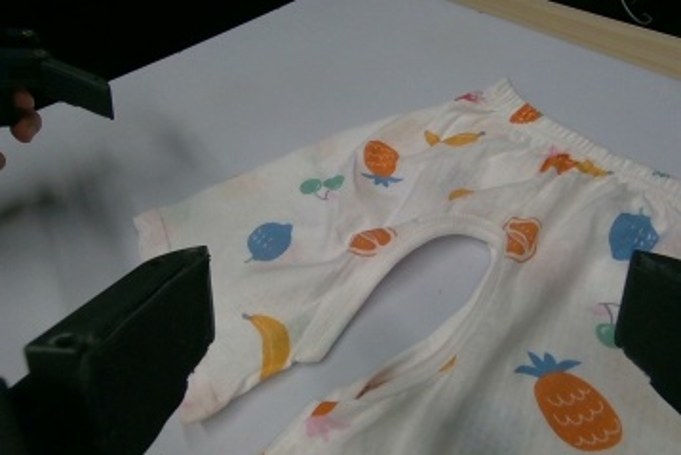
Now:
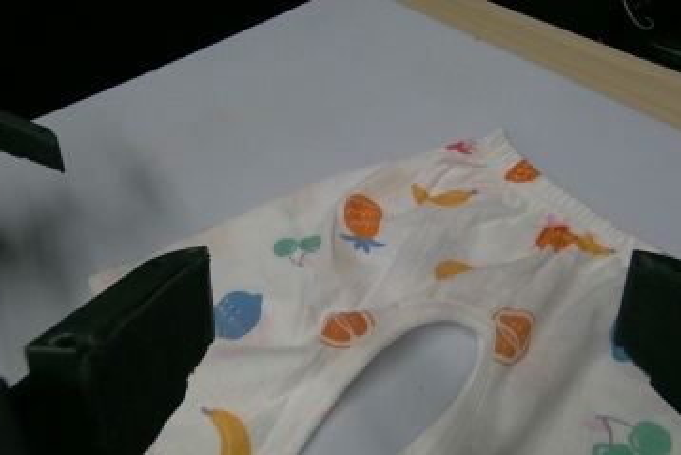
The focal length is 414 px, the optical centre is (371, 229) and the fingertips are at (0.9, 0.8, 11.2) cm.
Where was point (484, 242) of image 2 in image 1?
[492, 171]
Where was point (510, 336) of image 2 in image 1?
[520, 237]
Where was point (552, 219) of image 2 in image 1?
[554, 150]
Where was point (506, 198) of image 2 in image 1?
[512, 136]
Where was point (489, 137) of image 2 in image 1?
[494, 86]
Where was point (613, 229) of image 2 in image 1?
[610, 155]
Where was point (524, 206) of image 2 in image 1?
[528, 141]
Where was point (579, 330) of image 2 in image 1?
[581, 232]
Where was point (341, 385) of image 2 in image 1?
[369, 287]
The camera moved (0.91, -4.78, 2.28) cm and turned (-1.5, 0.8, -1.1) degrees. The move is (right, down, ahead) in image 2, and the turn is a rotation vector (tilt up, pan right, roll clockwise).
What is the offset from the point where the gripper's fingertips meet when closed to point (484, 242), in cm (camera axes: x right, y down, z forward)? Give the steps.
In image 1: (492, 171)
Lens distortion: small
Corrected for the turn = (492, 171) rotated by (1.5, -0.8, 1.1) degrees = (487, 162)
Shift in y = 162 − 242 = -80 px
Pixels from centre = 162 − 229 = -67 px
Depth = (focal length × move down − pixels from centre × move ahead) / shift = (414 × (-4.78) − (-67) × 2.28) / (-80) = (-1978.92 − (-152.76)) / (-80) = -1826.16 / (-80) = 22.8 cm
Right of the camera = (x − centre x) × depth / focal length = (484 − 371) × 22.8 / 414 = 6.2 cm
Down from the camera = (y − centre y) × depth / focal length = (242 − 229) × 22.8 / 414 = 0.7 cm
From the fingertips = (right, down, depth) − fingertips = (6.2, 0.7, 22.8) − (0.9, 0.8, 11.2) = (5.3, -0.1, 11.6) cm
Between the fingers? no
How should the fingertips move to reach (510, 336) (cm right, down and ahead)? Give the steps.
In image 1: (520, 237)
Lens distortion: small
Corrected for the turn = (520, 237) rotated by (1.5, -0.8, 1.1) degrees = (513, 229)
Shift in y = 229 − 336 = -107 px
Pixels from centre = 229 − 229 = 0 px
Depth = (focal length × move down − pixels from centre × move ahead) / shift = (414 × (-4.78) − 0 × 2.28) / (-107) = (-1978.92 − 0) / (-107) = -1978.92 / (-107) = 18.5 cm
Right of the camera = (x − centre x) × depth / focal length = (510 − 371) × 18.5 / 414 = 6.2 cm
Down from the camera = (y − centre y) × depth / focal length = (336 − 229) × 18.5 / 414 = 4.8 cm
From the fingertips = (right, down, depth) − fingertips = (6.2, 4.8, 18.5) − (0.9, 0.8, 11.2) = (5.3, 4.0, 7.3) cm
Between the fingers? no
